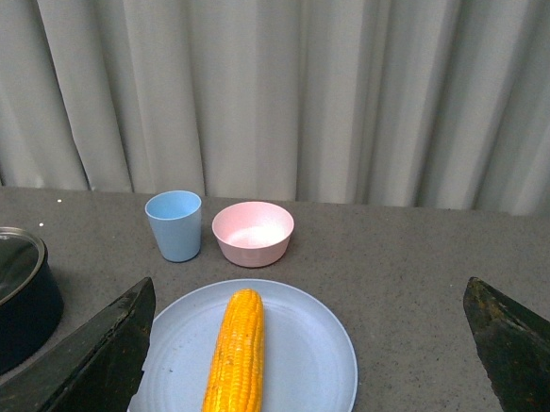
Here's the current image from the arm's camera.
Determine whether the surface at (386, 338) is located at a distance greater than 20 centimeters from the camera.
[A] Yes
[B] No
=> A
